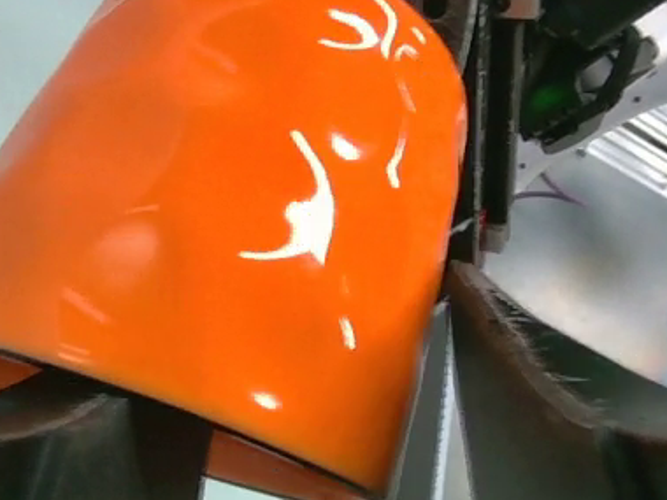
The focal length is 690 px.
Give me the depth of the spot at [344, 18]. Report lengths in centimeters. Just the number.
11.9
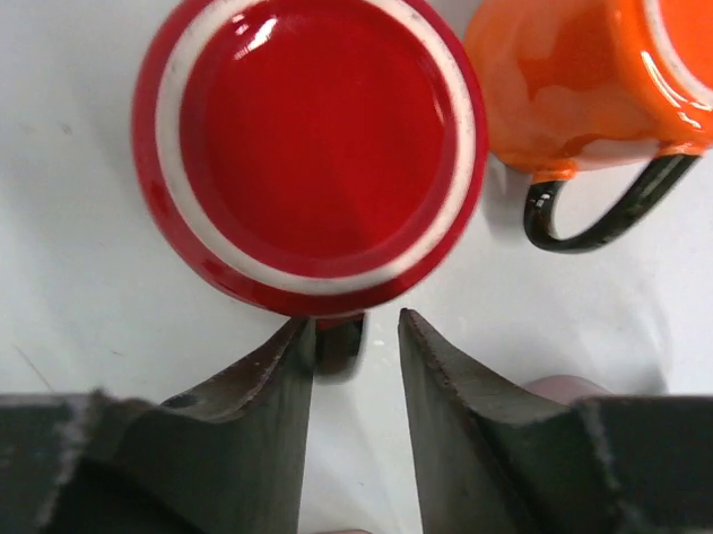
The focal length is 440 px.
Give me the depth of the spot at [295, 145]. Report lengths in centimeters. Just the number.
12.0
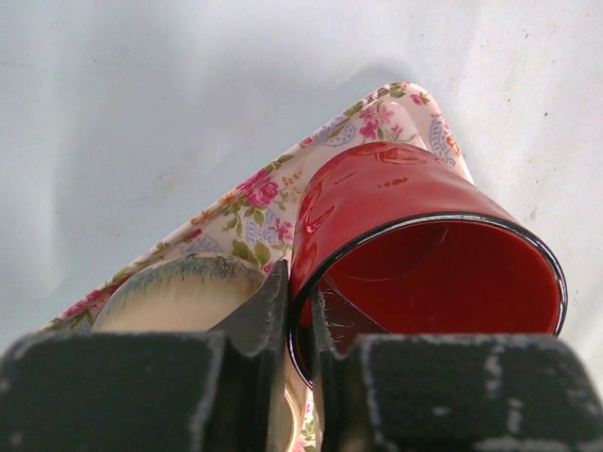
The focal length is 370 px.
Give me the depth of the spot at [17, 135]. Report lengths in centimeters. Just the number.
17.1
